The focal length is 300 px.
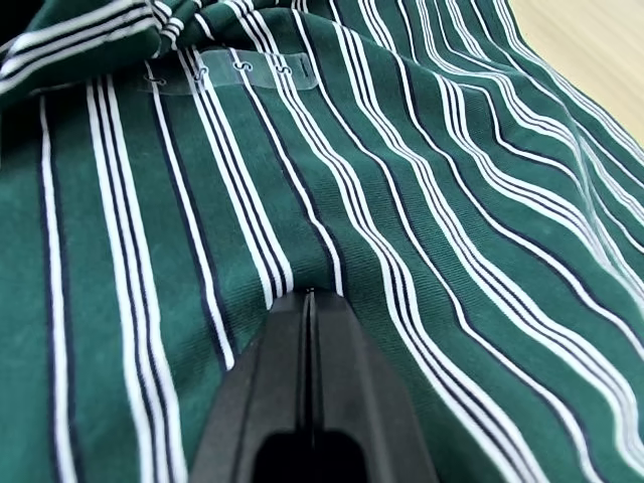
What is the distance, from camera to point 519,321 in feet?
0.34

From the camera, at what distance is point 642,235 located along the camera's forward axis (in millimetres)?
137

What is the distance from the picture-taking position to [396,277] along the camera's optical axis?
0.10 metres

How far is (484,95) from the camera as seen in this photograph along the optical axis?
153mm

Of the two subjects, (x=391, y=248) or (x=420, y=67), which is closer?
(x=391, y=248)

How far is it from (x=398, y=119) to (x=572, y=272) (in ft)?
0.32

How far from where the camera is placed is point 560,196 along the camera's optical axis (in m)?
0.13

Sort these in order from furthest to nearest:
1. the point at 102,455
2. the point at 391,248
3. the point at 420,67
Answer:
the point at 420,67, the point at 391,248, the point at 102,455

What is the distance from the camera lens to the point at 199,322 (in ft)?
0.29

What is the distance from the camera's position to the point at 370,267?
0.10 meters

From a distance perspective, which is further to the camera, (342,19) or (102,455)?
(342,19)

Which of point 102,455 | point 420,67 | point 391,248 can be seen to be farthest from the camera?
point 420,67

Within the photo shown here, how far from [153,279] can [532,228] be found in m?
0.14

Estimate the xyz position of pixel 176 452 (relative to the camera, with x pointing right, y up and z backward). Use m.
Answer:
(-0.038, -0.050, -0.080)

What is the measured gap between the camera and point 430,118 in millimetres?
147

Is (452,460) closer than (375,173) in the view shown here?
Yes

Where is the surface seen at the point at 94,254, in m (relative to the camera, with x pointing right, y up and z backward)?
(-0.068, 0.001, -0.092)

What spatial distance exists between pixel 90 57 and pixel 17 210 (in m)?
0.06

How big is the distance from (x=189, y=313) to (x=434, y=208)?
0.10m

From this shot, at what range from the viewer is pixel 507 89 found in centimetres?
15.8

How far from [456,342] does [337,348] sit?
2.03 inches

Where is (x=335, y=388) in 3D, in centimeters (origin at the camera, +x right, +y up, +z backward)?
(0.3, -2.5, -6.0)

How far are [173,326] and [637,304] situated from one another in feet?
0.52
